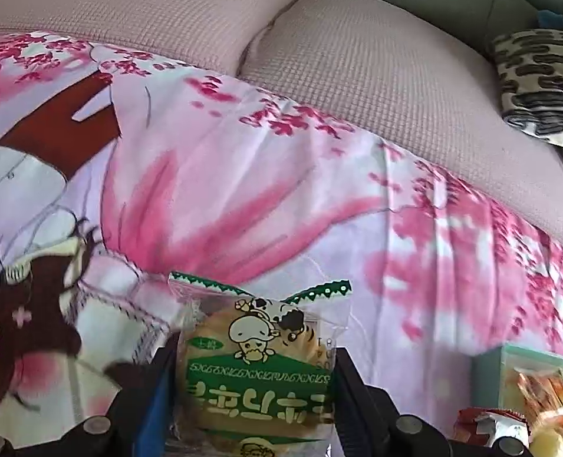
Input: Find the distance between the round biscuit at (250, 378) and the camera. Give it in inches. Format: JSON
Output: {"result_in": 3.7}
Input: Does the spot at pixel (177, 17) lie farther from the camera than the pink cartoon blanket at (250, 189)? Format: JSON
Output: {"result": true}
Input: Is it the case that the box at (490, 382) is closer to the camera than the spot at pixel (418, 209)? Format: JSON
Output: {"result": true}
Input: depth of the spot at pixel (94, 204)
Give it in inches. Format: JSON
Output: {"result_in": 7.6}
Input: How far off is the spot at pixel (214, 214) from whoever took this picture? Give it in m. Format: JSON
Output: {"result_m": 0.220}
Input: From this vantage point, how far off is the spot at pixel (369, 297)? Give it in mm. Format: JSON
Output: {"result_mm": 222}
